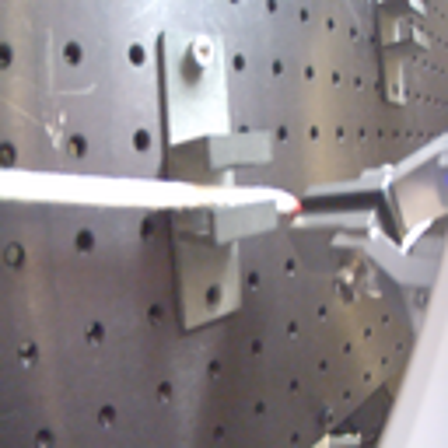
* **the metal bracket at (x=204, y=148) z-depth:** 4.6 inches.
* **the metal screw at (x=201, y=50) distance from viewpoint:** 5.5 inches.
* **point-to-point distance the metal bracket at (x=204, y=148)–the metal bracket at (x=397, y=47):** 7.4 inches.
